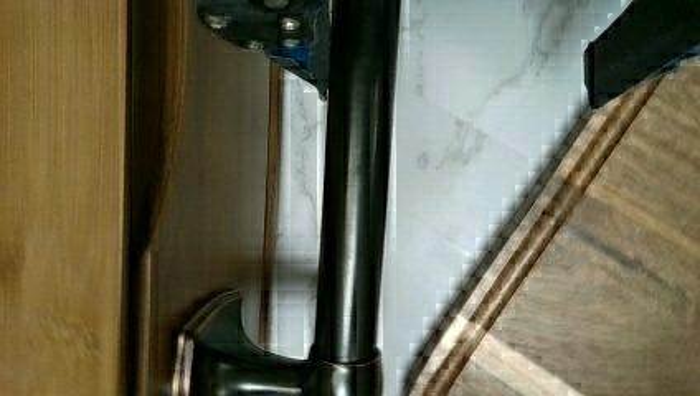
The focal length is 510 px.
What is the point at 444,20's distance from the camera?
0.756 feet

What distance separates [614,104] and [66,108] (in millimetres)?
194

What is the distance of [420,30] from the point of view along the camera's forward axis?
23.3 centimetres

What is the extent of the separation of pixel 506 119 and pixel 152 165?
6.12 inches

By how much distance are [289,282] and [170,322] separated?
3.94 inches

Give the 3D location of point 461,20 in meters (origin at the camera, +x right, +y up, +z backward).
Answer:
(0.047, 0.077, -0.229)

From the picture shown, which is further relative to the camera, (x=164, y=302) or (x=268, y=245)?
(x=268, y=245)

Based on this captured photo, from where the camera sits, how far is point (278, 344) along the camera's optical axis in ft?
0.832

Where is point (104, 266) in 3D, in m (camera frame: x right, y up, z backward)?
(-0.062, -0.018, -0.125)

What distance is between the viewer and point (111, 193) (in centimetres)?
12.3

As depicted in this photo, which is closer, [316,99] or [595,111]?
[595,111]

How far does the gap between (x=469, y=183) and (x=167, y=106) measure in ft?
0.465

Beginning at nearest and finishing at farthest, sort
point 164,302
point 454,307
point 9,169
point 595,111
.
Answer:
1. point 9,169
2. point 164,302
3. point 595,111
4. point 454,307

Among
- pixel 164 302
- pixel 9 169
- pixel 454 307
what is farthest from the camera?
pixel 454 307

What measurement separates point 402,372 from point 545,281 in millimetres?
82

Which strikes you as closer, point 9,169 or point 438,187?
point 9,169

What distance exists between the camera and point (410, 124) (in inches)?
9.35

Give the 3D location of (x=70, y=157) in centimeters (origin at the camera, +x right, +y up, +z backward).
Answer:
(-6.9, 0.9, -12.3)

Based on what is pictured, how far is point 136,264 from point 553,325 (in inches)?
6.75

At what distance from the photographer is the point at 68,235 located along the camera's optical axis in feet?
0.412

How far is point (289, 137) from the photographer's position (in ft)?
0.794

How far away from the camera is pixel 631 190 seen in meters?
0.211

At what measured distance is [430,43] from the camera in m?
0.233
